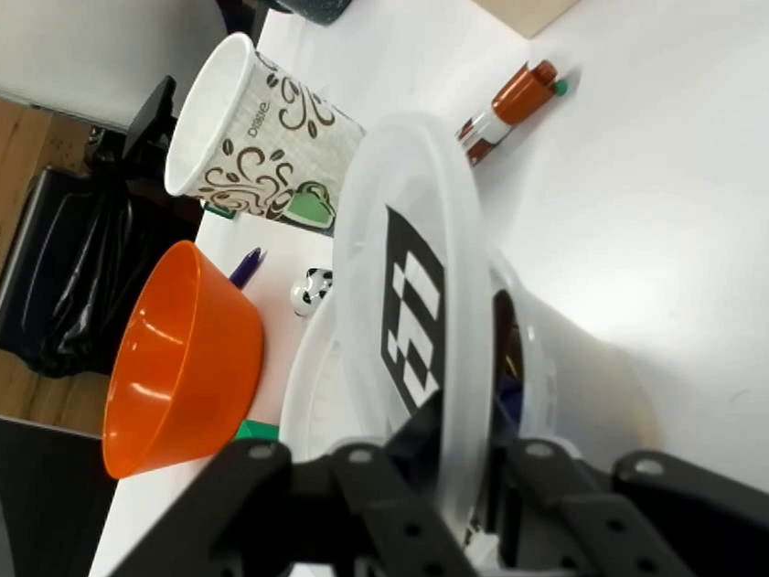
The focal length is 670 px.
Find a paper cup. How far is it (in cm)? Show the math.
Pixel: (262, 140)
Opposite edges: (243, 211), (287, 73)
Size in the image = √((287 - 243)² + (211 - 73)²) = 145 px
True size ≈ 7.7 cm
Distance from the camera = focal length × true size / size in the image = 670 × 7.7 / 145 = 35.6 cm
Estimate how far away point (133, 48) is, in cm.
147.3
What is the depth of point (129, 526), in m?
0.631
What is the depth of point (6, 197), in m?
1.891
